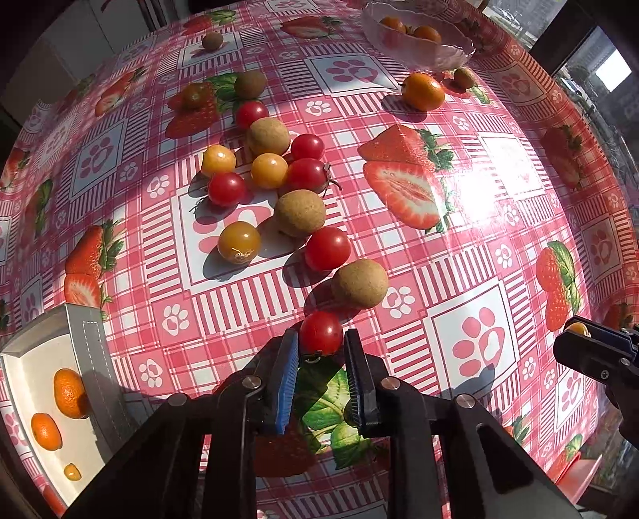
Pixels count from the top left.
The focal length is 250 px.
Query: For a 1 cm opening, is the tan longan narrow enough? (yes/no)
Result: No.
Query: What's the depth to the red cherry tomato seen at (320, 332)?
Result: 11.5 cm.
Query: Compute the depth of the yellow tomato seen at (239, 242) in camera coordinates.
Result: 11.8 cm.
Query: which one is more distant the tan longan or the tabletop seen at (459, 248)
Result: The tabletop.
